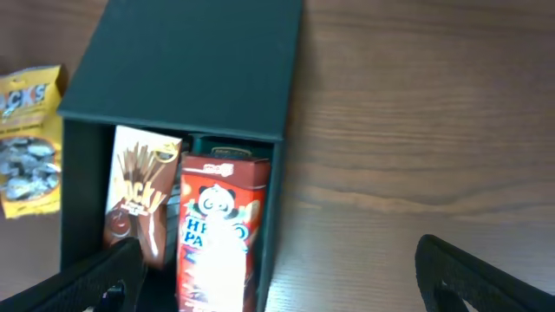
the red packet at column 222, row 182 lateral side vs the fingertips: left
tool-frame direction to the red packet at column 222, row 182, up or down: down
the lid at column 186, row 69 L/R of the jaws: left
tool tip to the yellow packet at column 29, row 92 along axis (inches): 9
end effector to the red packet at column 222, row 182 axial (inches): 5
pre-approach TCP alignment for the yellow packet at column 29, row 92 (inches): left: 11 / up: 0
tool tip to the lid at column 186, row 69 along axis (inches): 8
